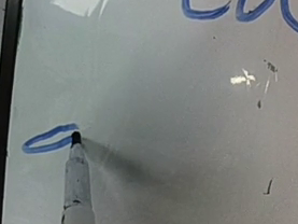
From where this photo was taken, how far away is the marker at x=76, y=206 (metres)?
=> 0.107 m
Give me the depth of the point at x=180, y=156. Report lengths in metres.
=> 0.134 m
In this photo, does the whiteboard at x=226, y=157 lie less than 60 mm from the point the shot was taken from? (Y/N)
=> N
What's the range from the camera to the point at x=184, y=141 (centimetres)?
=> 13.2 cm
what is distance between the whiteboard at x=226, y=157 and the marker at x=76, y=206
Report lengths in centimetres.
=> 5.7 cm
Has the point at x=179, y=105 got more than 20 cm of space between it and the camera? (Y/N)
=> N
